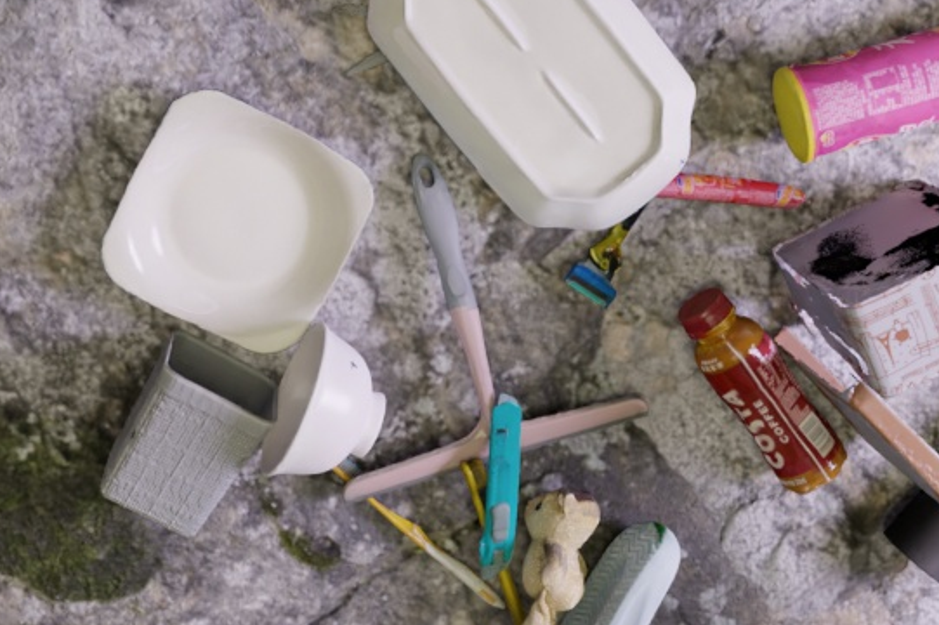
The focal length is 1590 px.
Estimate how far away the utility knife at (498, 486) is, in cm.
121.0
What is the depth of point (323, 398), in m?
1.12
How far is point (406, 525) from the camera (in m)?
1.24
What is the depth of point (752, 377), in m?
1.19
